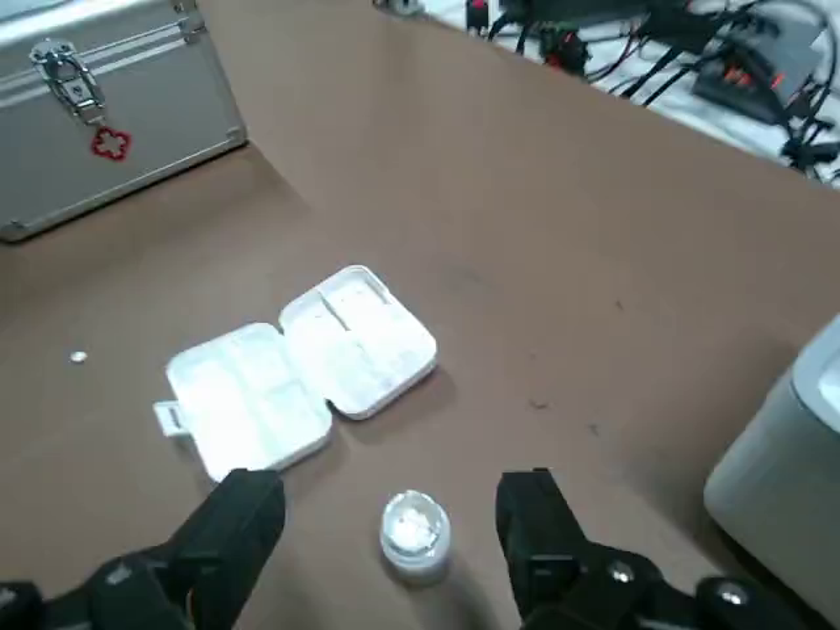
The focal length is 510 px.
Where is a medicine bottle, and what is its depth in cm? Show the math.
Pixel: (415, 532)
Edge pixels: (379, 535), (450, 535)
Apparent span = 450 - 379 = 71 px
True span ≈ 3.2 cm
Distance from the camera = focal length × true span / apparent span = 510 × 3.2 / 71 = 23.0 cm
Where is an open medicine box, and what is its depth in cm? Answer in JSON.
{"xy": [302, 376], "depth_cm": 32.8}
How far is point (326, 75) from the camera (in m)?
0.633
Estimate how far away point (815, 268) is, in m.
0.366
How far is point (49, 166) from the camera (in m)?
0.441
